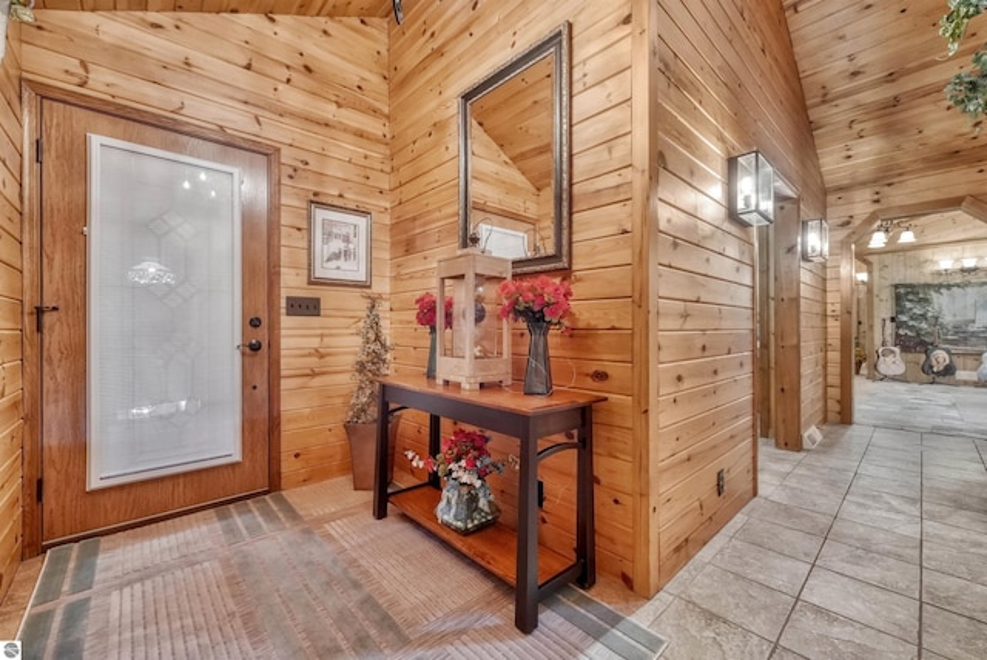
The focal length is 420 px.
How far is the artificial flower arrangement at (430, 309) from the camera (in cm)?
222.3
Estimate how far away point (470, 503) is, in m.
1.936
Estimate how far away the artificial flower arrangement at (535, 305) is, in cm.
165.6
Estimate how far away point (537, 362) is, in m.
1.706
